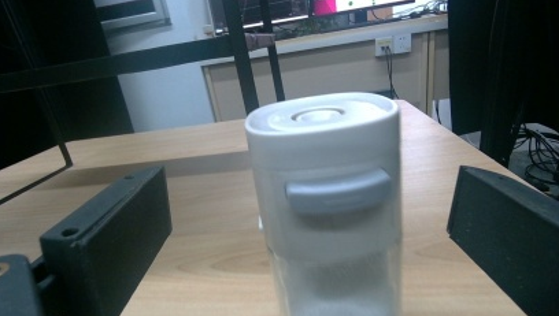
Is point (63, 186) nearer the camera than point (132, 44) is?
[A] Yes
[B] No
A

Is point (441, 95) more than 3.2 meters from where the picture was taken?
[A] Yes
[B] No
B

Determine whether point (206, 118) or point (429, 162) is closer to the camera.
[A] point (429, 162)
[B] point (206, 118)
A

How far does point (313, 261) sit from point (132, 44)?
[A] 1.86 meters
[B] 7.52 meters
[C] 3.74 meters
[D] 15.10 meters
A

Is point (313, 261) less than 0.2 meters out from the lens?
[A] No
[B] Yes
B

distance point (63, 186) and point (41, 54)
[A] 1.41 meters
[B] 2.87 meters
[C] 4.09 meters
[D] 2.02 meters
A

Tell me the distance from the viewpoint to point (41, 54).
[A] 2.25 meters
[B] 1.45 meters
B

